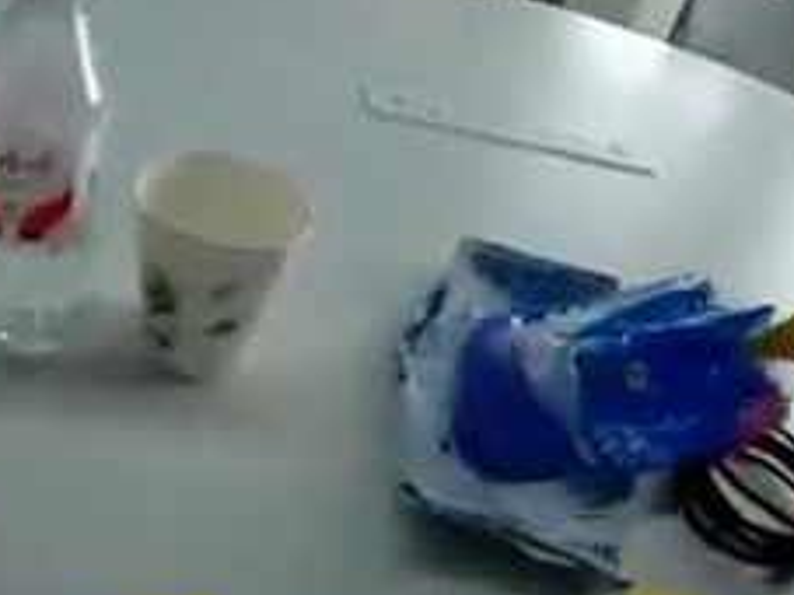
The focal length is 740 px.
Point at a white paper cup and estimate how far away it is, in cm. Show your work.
Position in the image: (225, 204)
Endpoints: (148, 339), (247, 162)
Size in pixels = √((247 - 148)² + (339 - 162)²) = 203 px
Actual size ≈ 8.7 cm
Distance = focal length × actual size / size in pixels = 740 × 8.7 / 203 = 31.7 cm
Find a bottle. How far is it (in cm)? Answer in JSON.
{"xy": [36, 96], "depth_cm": 22.3}
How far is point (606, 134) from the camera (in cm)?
73.4
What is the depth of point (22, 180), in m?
0.235
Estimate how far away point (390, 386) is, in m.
0.348
